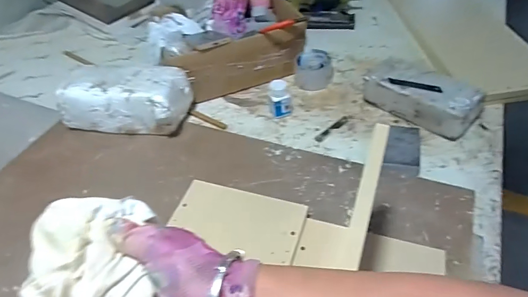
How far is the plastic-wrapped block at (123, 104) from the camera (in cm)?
75.2
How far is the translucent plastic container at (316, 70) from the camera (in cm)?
83.6
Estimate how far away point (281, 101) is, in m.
0.740
